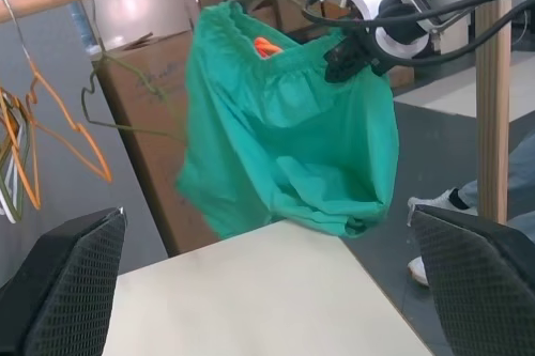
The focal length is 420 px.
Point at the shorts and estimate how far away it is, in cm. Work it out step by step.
Pixel: (294, 133)
Opposite edges: (187, 116), (398, 134)
Size in pixels = √((398 − 187)² + (134 − 116)²) = 212 px
True size ≈ 27.7 cm
Distance from the camera = focal length × true size ÷ size in pixels = 420 × 27.7 ÷ 212 = 54.9 cm
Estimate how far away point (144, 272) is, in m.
0.519
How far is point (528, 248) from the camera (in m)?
0.072
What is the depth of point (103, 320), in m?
0.088
